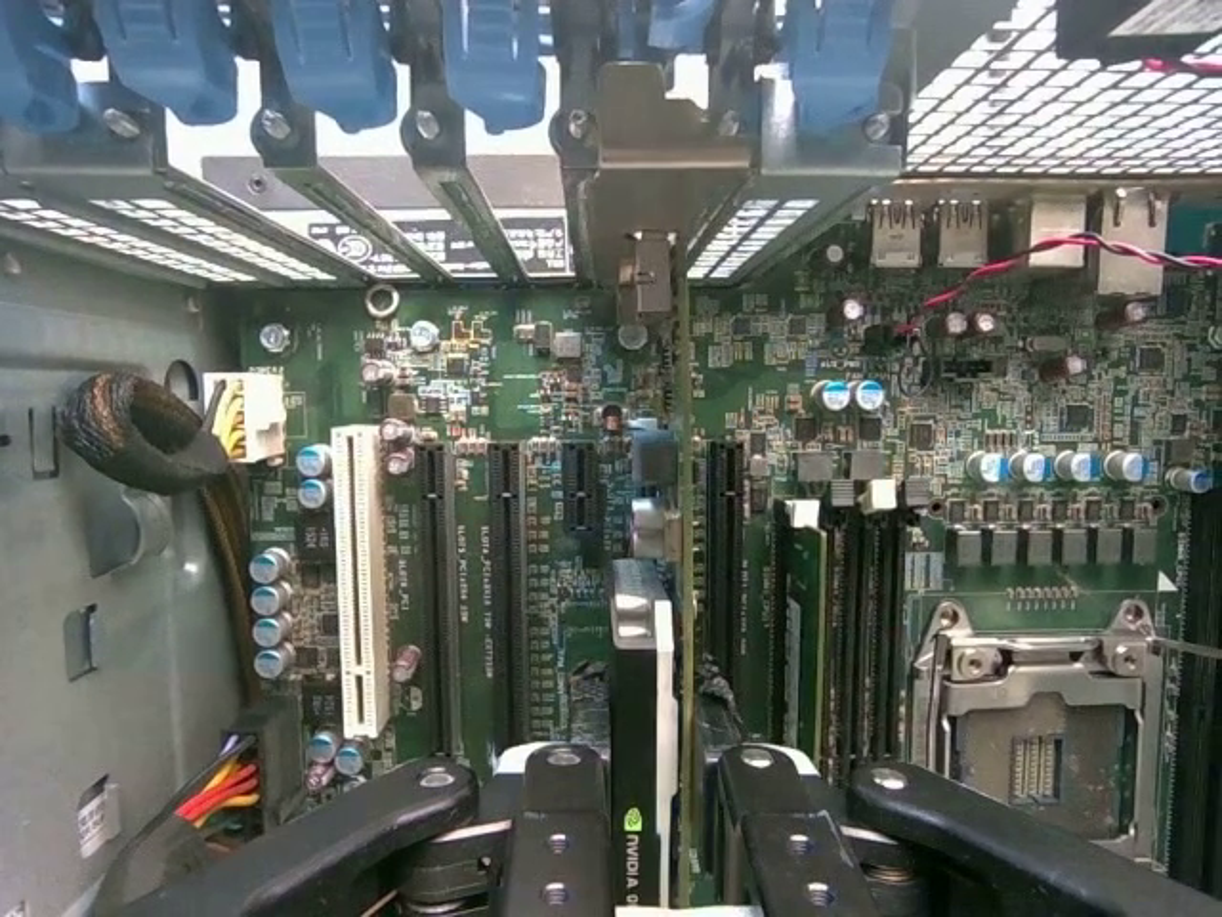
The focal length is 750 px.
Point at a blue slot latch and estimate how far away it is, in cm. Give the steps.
Position in the image: (327, 56)
Opposite edges: (282, 73), (389, 50)
Span in the image = √((389 - 282)² + (73 - 50)²) = 109 px
Actual span ≈ 1.3 cm
Depth = focal length × actual span / span in the image = 750 × 1.3 / 109 = 8.9 cm
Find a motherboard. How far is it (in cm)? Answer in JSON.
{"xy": [1072, 381], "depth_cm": 21.4}
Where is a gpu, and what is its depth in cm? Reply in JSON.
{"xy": [648, 707], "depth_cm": 12.8}
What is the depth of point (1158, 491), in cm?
21.8
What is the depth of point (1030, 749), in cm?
22.3
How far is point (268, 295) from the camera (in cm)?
20.7
